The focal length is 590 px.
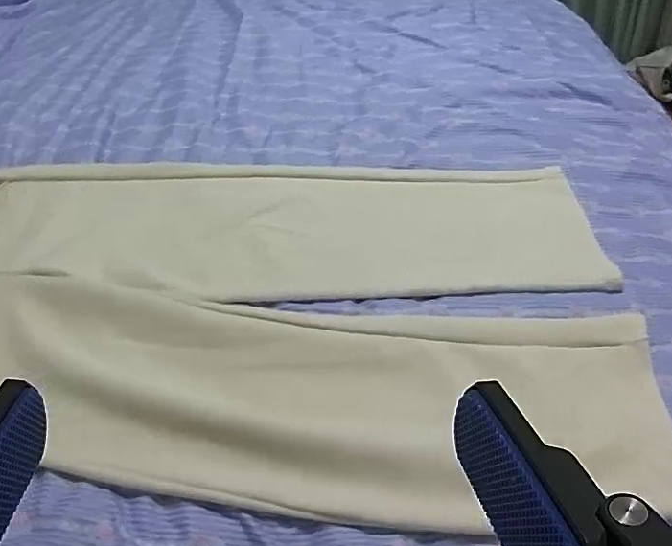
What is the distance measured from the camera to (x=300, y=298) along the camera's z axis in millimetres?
622

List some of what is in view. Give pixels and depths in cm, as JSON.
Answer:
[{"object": "bed", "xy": [290, 71], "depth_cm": 101.9}]

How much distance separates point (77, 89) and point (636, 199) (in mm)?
957

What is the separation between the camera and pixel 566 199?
2.562 ft

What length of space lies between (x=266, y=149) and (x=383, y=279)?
0.965 feet

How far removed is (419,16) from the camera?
129.1 centimetres

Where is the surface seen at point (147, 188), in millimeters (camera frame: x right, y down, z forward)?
(-245, -109, 735)

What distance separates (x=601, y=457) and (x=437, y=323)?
218 millimetres

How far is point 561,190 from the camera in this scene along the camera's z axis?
2.611ft

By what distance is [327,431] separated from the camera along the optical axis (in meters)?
0.507

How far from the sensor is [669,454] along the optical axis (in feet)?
1.601

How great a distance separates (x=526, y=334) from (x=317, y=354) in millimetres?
220

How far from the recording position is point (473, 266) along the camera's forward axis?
67.1 centimetres

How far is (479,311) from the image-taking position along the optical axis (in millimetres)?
624

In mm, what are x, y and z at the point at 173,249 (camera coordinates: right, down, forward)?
(-187, -26, 662)

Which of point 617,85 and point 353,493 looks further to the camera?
point 617,85

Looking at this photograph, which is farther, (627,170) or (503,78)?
(503,78)

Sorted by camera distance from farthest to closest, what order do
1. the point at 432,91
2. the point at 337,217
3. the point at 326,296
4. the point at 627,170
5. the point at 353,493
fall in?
the point at 432,91 > the point at 627,170 > the point at 337,217 > the point at 326,296 > the point at 353,493
